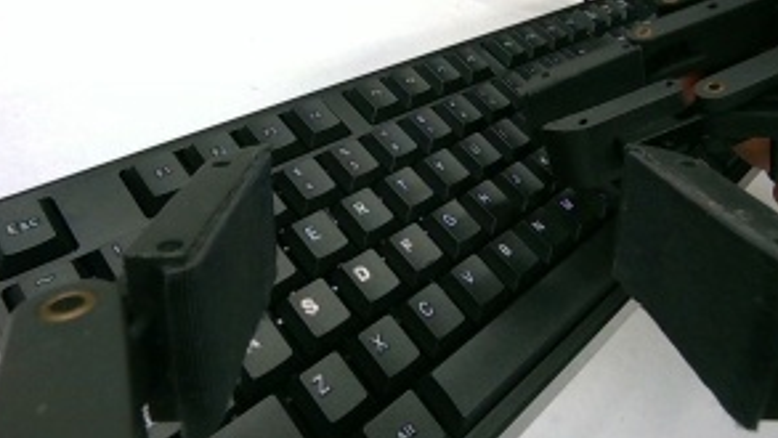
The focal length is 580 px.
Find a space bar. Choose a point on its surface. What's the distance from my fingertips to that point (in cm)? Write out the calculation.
Where the fingertips would meet: pixel (450, 181), depth ~ 11.4 cm
Space bar: pixel (473, 378), depth ~ 15.6 cm
Ahead = object depth - fingertip depth = 15.6 - 11.4 = 4.2 cm
Right of the fingertips ~ 1.0 cm
Down from the fingertips ~ 5.6 cm
Total distance = sqrt(ahead**2 + right**2 + down**2) = sqrt(4.2**2 + 1.0**2 + 5.6**2) = 7.1 cm
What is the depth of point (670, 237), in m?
0.087
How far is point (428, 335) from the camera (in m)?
0.160
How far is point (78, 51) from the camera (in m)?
0.225
